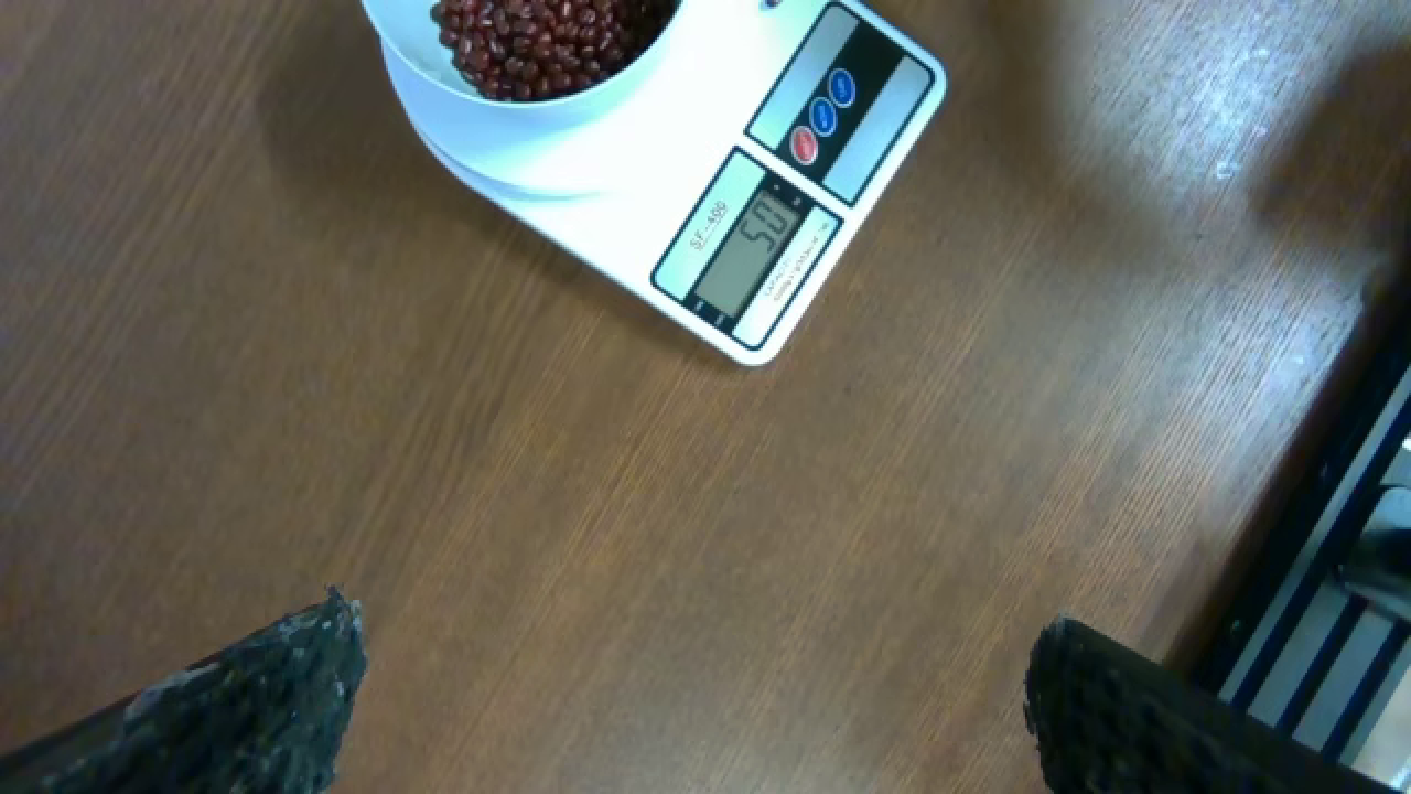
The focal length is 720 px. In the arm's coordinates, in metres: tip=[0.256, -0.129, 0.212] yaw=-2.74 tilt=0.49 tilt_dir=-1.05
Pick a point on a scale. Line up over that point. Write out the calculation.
Scale: at (708, 188)
Spot straight below the gripper: (735, 490)
Gap right in the picture ~ -0.011 m
Gap up in the picture ~ 0.127 m
Picture right, in the arm's axes = (cos(yaw), sin(yaw)) = (cos(-2.74), sin(-2.74)) = (-0.920, -0.391)
Picture up, in the arm's axes = (-sin(yaw), cos(yaw)) = (0.391, -0.920)
Move = gap right * picture right + gap up * picture up = -0.011 * (-0.920, -0.391) + 0.127 * (0.391, -0.920) = (0.060, -0.113) m
Target = tip + move = (0.256, -0.129) + (0.060, -0.113) = (0.316, -0.242) m
Distance to move = sqrt(0.060**2 + (-0.113)**2) = 0.128 m
Lined up to begin with (within 0.02 m)? 0.128 >= 0.02, so no
